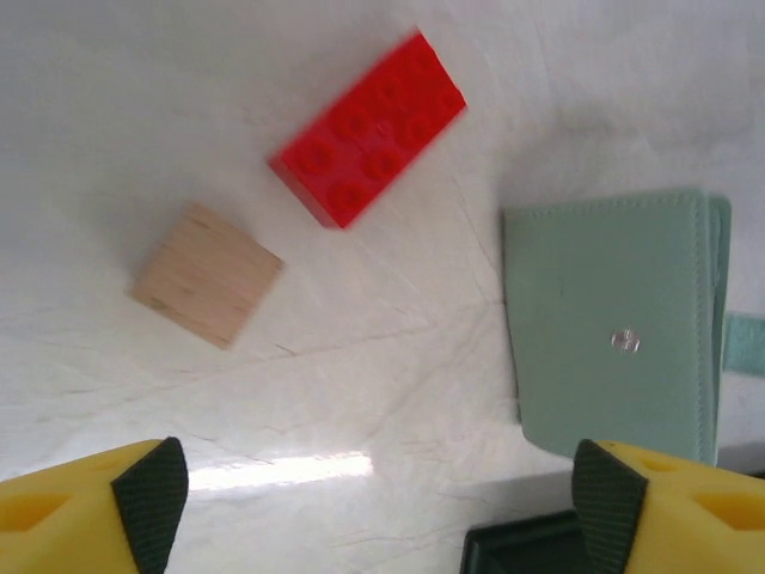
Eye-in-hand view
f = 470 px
Within 0.05 m, is the end effector aimed at the card holder at 610,316?
a) No b) Yes
a
